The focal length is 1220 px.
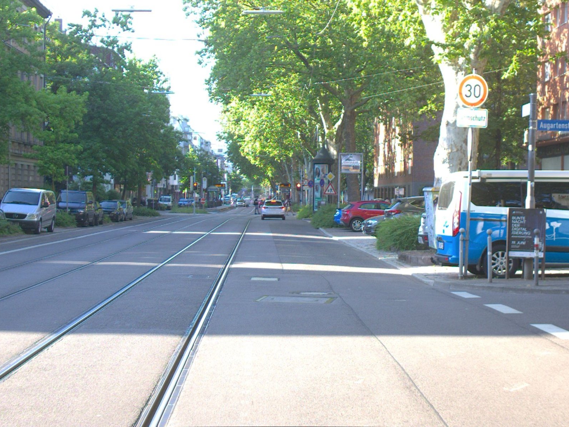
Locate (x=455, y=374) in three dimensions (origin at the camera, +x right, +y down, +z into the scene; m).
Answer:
(1.46, 1.36, 10.41)

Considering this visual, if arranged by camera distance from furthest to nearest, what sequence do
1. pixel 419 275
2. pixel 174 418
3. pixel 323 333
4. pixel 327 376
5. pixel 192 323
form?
pixel 419 275 → pixel 192 323 → pixel 323 333 → pixel 327 376 → pixel 174 418

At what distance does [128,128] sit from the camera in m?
77.0

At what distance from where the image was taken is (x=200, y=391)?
31.2 feet

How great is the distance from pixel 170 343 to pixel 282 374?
8.54 feet

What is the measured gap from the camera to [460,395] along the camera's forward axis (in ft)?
30.4

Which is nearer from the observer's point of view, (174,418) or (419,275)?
(174,418)

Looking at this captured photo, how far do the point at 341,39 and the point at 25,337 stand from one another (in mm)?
57334

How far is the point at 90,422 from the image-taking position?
8.19m

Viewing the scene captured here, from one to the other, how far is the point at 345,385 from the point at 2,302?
8.64 meters

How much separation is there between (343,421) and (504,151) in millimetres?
61999

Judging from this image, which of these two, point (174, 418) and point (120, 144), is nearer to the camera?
point (174, 418)

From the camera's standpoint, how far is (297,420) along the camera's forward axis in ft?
27.3

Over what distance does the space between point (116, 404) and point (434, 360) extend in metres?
3.46

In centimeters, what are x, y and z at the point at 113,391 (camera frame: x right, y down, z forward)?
(-133, 138, 950)

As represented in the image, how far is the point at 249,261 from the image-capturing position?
94.3 feet

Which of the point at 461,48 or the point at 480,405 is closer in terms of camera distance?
the point at 480,405

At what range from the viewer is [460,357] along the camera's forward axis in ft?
38.2

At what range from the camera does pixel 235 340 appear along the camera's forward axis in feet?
42.2

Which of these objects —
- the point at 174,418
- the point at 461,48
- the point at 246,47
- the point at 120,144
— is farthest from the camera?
the point at 120,144

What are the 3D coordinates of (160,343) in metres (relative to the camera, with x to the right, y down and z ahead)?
(-1.29, 1.34, 12.63)

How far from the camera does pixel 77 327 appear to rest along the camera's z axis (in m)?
14.0

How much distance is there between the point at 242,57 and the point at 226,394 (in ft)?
188
